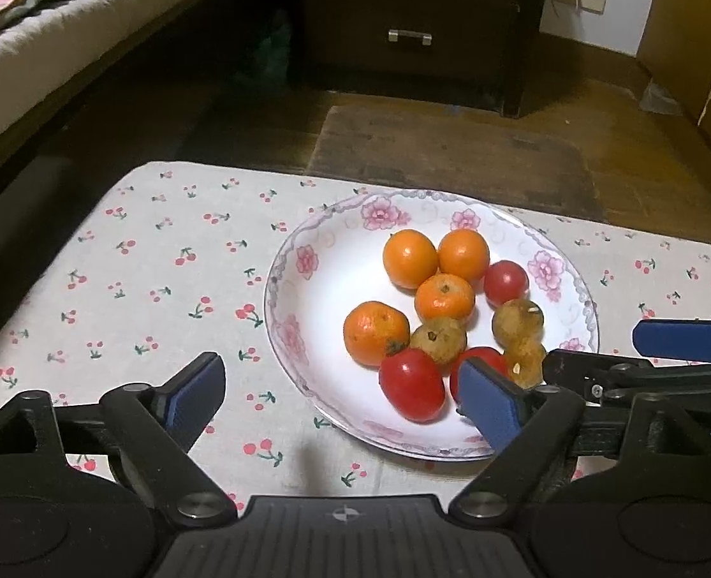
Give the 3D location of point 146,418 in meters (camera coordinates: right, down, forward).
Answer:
(-0.042, 0.027, 0.087)

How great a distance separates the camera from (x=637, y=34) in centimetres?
111.3

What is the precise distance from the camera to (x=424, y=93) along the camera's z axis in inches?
39.61

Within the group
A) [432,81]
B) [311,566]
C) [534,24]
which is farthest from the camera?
[432,81]

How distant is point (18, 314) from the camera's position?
0.830 feet

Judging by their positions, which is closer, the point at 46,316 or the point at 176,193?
the point at 46,316

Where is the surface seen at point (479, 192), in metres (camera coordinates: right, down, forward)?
(0.107, -0.081, 0.392)

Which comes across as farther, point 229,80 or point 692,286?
point 229,80

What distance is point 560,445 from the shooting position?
78 mm

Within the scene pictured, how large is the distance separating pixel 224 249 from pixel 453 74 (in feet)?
2.778

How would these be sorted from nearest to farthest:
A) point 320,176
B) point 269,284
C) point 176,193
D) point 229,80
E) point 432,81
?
point 269,284 → point 176,193 → point 320,176 → point 229,80 → point 432,81

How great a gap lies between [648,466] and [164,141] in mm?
563

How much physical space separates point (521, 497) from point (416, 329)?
0.181 meters

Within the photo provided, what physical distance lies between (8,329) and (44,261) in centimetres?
7.6

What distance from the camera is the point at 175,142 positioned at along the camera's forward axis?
21.34 inches

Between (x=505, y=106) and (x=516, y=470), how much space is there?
3.557ft

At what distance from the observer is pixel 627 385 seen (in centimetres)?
14.1

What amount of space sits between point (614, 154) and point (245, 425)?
105.8 centimetres

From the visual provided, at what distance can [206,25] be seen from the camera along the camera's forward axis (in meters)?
0.563

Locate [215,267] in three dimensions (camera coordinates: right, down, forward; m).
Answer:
(-0.090, -0.013, 0.299)

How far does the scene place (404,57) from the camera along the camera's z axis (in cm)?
94.4

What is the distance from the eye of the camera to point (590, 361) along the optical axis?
0.534 feet

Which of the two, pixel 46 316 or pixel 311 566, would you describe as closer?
pixel 311 566
